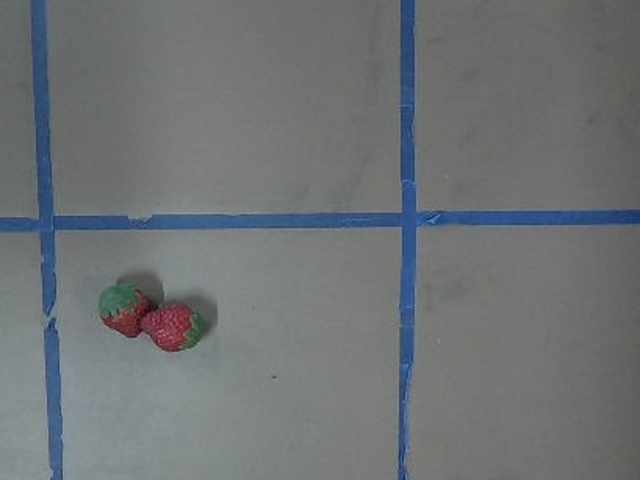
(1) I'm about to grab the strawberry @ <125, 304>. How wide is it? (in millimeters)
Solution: approximately 30mm
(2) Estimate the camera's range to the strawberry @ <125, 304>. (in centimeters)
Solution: approximately 46.6cm
